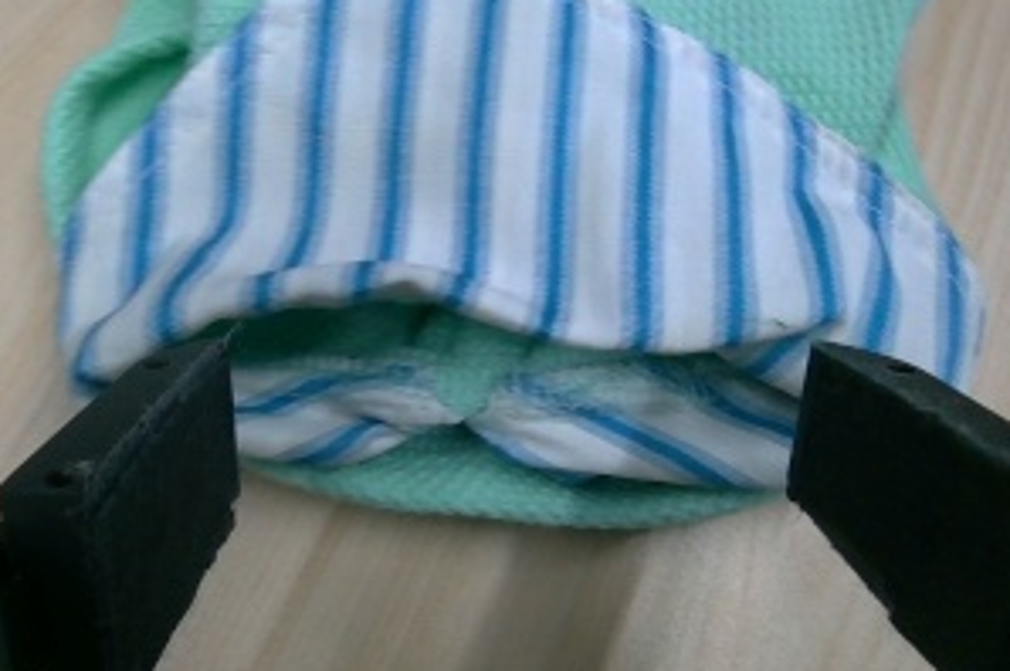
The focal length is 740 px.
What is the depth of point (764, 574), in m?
0.13
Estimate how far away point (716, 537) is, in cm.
13.5
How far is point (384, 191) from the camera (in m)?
0.13
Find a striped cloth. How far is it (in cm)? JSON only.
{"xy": [452, 140], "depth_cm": 13.4}
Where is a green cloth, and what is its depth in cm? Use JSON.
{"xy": [801, 5], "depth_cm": 16.6}
